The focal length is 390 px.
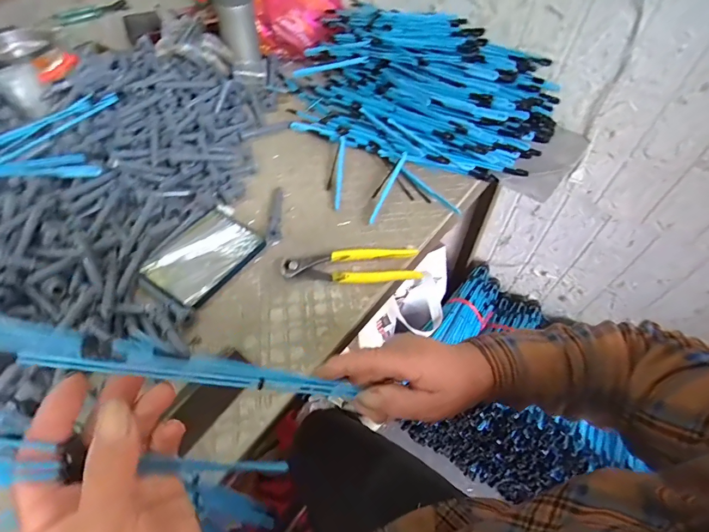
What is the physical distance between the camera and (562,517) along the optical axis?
25.9 cm

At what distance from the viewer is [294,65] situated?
820 mm

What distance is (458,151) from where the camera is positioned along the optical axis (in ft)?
1.854

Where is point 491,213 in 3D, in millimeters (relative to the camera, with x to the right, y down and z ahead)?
(304, -117, 867)

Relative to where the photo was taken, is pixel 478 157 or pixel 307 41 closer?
pixel 478 157

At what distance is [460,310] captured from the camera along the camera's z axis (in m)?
0.864

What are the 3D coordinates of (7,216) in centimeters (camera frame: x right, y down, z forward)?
(-38.8, -5.6, 43.7)

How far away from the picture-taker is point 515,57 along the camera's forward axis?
584mm

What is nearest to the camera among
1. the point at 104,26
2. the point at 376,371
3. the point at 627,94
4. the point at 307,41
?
the point at 376,371

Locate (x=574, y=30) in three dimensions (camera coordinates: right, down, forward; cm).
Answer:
(32.2, -34.4, 57.1)

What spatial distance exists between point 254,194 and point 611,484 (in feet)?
1.639

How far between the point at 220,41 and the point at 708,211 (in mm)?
853

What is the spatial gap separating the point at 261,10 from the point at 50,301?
61.1 centimetres

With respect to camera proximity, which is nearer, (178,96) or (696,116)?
(696,116)

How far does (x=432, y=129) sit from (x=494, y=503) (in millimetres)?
504

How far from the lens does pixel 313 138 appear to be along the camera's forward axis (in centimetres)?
64.6

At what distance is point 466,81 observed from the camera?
0.586 metres

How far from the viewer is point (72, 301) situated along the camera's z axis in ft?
1.346

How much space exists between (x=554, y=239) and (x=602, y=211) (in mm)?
119

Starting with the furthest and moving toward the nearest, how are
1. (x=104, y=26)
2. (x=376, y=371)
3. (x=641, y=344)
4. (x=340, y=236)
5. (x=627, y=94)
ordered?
(x=104, y=26), (x=627, y=94), (x=340, y=236), (x=641, y=344), (x=376, y=371)

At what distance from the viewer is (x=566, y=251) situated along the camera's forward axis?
80.9 cm

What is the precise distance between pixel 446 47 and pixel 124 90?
1.616 feet

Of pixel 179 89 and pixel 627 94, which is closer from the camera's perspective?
pixel 627 94
